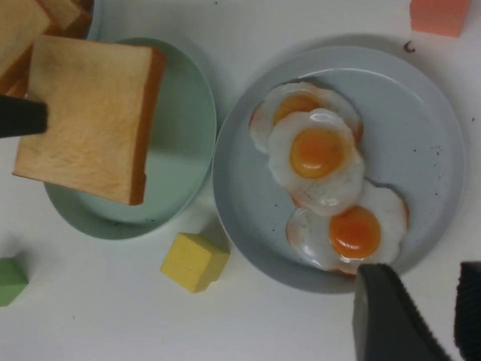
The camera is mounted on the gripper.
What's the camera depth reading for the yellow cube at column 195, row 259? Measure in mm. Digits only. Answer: 348
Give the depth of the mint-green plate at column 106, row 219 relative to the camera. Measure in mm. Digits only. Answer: 424
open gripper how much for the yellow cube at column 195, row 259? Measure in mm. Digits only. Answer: 47
